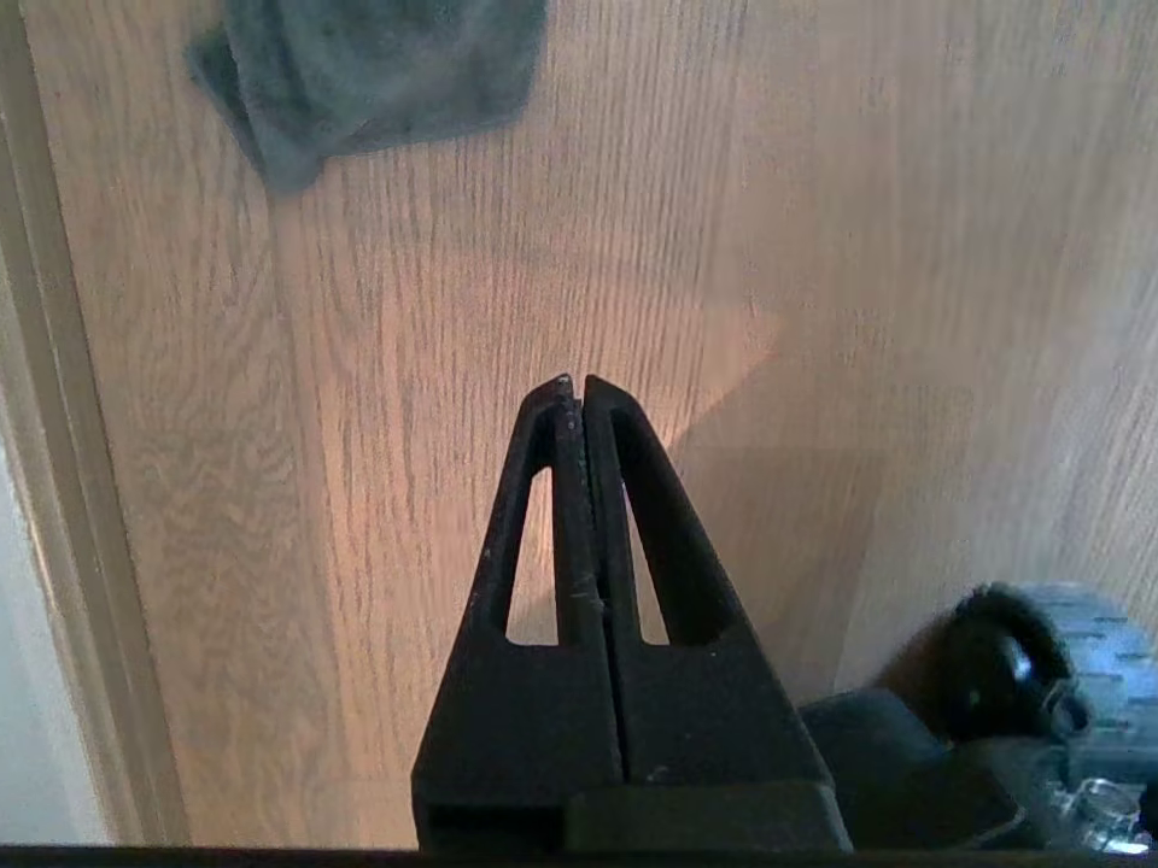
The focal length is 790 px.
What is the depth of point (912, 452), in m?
0.504
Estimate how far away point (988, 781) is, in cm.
36.5
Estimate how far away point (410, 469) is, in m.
0.509
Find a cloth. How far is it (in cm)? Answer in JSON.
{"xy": [366, 72], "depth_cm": 38.9}
